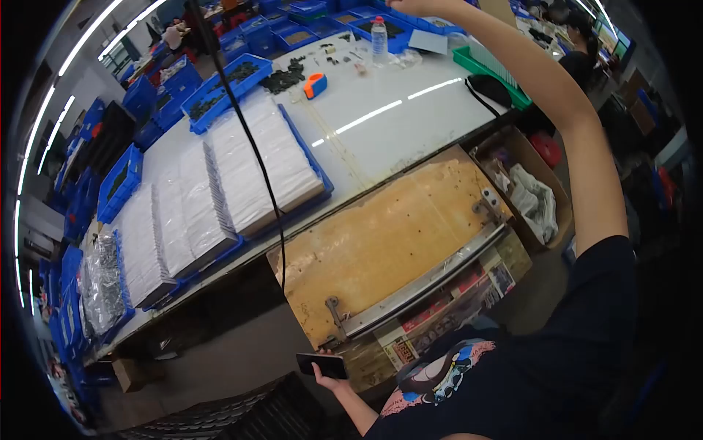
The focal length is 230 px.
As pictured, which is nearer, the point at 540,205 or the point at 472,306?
the point at 472,306

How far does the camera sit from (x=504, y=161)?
115.0cm

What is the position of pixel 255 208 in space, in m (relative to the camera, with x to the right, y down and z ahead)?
(-0.299, -0.018, 0.652)

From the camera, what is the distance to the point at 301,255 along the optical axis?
0.779m

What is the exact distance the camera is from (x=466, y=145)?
887 mm

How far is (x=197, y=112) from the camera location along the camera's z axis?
1.069 metres

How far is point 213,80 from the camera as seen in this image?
1.107 m

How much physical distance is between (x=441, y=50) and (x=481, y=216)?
1.029 meters

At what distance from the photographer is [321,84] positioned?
1.014m

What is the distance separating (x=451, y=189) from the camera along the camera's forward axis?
81.8 cm

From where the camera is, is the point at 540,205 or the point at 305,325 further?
the point at 540,205

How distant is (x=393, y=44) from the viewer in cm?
114.3

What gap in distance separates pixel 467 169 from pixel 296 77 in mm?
1037

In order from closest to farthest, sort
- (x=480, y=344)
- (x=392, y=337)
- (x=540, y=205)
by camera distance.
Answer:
(x=480, y=344) < (x=392, y=337) < (x=540, y=205)

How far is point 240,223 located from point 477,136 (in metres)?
1.049

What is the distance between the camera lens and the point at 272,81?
1.159 meters

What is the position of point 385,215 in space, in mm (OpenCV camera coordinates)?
(117, 4, 794)

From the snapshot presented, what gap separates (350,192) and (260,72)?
930 millimetres

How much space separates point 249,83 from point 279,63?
361mm

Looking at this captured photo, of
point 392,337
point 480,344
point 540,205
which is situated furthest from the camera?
point 540,205

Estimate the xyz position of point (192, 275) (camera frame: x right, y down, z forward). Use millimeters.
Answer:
(-635, 245, 707)

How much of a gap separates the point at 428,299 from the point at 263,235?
62.0 cm
